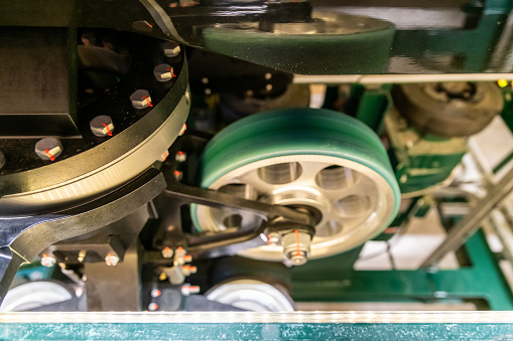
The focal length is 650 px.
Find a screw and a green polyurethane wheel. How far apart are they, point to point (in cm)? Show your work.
Screw: at (296, 247), depth ≈ 95.7 cm
Green polyurethane wheel: at (302, 176), depth ≈ 99.3 cm
Offset in the image plane ≈ 10.6 cm
Depth offset = 99.3 - 95.7 = 3.6 cm
Distance = √(offset in the image plane² + depth offset²) = √(10.6² + 3.6²) = 11.2 cm
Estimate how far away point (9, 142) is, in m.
0.74
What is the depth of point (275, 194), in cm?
102.9
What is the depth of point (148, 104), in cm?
76.2
